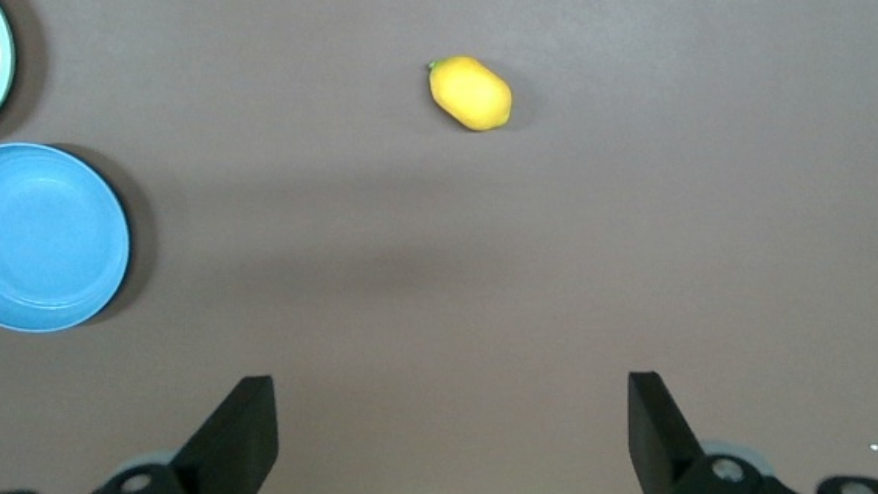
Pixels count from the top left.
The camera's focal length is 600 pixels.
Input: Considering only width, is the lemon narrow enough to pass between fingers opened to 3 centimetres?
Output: no
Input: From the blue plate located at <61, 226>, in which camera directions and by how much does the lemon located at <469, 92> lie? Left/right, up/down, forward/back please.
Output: right 43.3 centimetres, up 13.4 centimetres, back 5.7 centimetres
